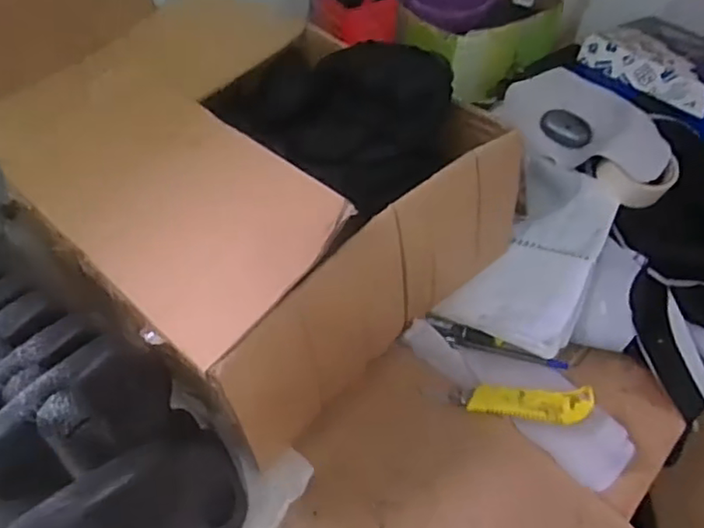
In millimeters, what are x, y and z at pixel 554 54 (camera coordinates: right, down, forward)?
(344, -355, 1082)

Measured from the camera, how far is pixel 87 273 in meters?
0.594

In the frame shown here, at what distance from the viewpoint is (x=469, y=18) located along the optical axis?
1.043 meters

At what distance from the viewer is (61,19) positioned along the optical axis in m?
0.716

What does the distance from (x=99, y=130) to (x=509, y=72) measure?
0.659m

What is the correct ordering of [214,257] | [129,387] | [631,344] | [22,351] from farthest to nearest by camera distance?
[631,344] → [214,257] → [129,387] → [22,351]

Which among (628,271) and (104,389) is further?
(628,271)

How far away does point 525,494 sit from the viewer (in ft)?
2.052

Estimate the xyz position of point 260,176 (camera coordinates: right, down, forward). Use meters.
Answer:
(-0.088, -0.083, 0.601)

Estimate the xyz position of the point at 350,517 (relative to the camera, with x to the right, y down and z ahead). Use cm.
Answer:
(-0.2, 25.0, 60.1)

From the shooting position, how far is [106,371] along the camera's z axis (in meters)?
0.468

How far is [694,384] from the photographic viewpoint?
74.6cm

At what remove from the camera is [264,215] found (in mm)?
571

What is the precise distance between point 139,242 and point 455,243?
1.156 feet

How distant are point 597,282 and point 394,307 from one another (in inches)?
10.56

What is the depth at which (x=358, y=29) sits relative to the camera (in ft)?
3.035

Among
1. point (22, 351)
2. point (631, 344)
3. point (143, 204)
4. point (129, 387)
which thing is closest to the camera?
point (22, 351)

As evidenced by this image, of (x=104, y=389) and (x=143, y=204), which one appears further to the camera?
(x=143, y=204)

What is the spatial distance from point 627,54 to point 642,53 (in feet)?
0.073

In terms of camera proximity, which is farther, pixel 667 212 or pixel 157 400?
pixel 667 212

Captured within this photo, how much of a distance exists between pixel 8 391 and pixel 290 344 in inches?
9.29

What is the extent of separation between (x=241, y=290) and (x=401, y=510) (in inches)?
10.76

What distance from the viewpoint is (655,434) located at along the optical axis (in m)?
0.714
